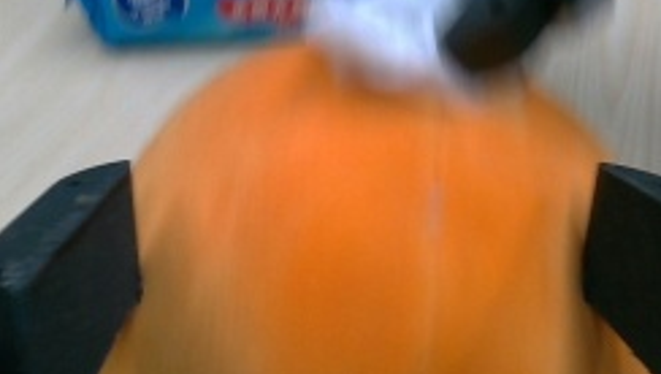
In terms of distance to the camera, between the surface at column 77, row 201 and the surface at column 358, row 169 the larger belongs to the surface at column 358, row 169.
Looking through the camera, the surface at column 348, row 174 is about 3.9 inches away.
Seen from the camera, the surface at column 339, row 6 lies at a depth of 3.9 inches.
